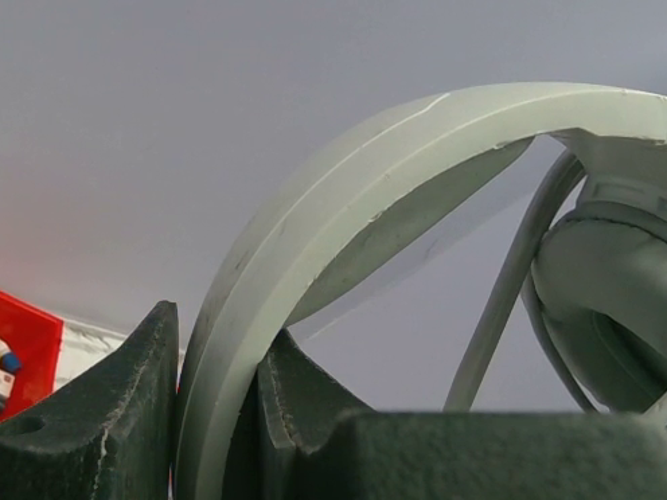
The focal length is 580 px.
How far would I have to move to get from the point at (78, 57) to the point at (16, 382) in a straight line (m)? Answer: Around 0.396 m, point to point.
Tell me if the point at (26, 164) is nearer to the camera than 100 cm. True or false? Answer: True
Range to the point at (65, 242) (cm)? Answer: 68.7 cm or so.
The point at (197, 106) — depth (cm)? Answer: It's about 59.6 cm away.
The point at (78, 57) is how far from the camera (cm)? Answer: It's roughly 50.7 cm from the lens.
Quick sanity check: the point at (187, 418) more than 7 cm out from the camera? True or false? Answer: True
